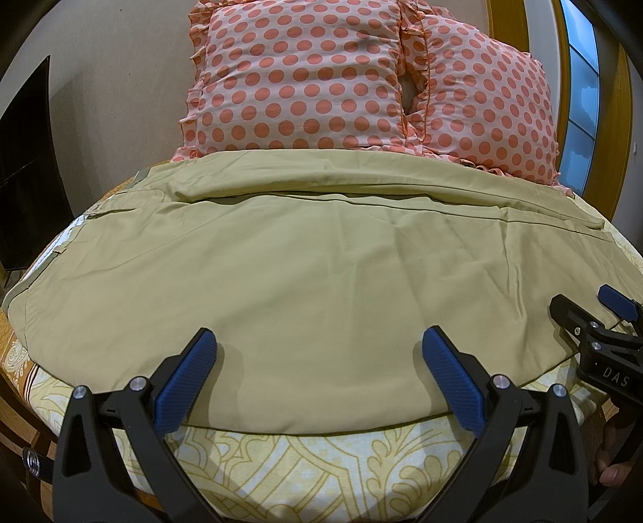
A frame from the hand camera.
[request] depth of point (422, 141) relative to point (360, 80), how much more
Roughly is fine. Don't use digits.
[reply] seventy-five millimetres
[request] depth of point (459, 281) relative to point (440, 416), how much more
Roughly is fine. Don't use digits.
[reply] sixty-two millimetres
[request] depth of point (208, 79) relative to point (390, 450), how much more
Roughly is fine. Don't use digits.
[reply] three hundred eleven millimetres
